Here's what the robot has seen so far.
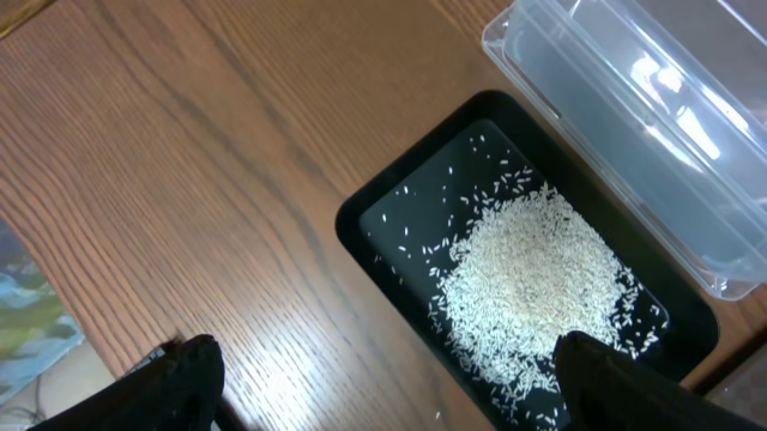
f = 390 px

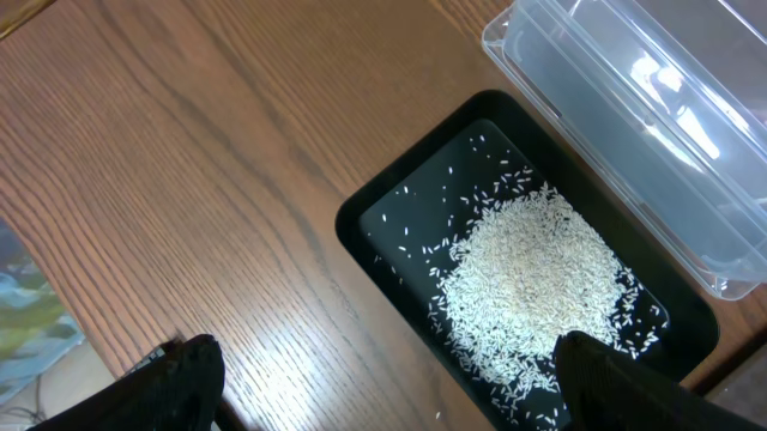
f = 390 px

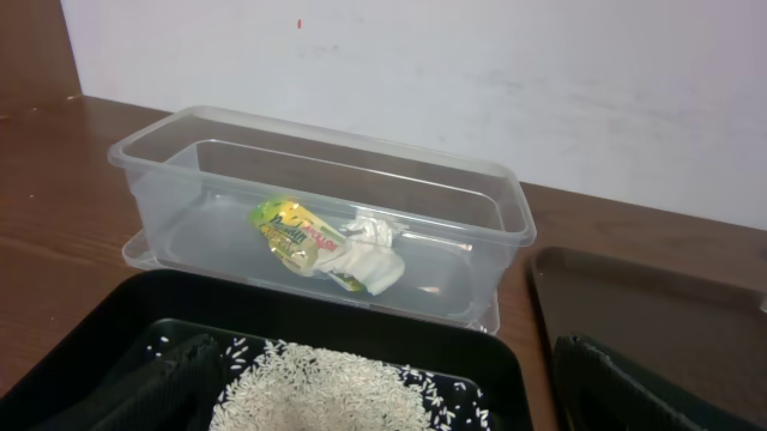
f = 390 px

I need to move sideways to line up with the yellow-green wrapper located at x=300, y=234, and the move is 65 mm to the left.
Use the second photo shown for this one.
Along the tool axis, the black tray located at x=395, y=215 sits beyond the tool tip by 243 mm.
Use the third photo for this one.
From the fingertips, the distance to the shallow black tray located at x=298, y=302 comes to 190 mm.
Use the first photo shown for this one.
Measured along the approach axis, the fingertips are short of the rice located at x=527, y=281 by 208 mm.
